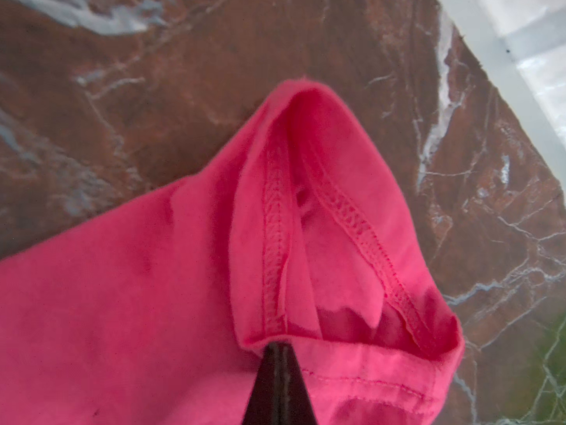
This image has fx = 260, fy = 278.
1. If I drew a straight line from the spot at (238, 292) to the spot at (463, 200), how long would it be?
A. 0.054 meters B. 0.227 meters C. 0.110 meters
C
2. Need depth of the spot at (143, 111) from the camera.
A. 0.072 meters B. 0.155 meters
A
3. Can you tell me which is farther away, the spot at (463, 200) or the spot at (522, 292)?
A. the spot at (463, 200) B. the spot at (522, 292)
B
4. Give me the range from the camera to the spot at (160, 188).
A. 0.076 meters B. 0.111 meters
A
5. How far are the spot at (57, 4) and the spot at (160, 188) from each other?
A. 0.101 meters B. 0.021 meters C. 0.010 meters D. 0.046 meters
D
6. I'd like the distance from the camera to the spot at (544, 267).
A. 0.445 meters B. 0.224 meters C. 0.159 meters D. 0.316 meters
C
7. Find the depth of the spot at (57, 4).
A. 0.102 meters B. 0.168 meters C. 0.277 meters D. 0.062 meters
D
